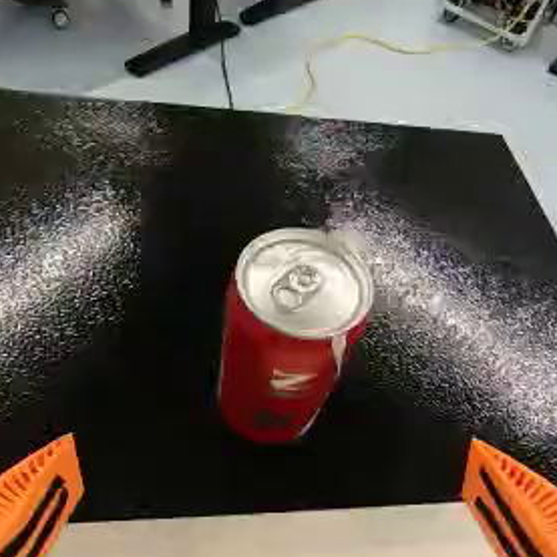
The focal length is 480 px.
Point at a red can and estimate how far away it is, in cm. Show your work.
Pixel: (300, 296)
Edges: (226, 315), (344, 355)
Apparent size = sqrt((344 - 226)**2 + (355 - 315)**2) = 125 px
Actual size ~ 5.1 cm
Distance from the camera = focal length * actual size / apparent size = 480 * 5.1 / 125 = 19.6 cm
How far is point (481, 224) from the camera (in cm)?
38.7
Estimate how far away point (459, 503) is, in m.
0.257
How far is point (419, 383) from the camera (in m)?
0.296
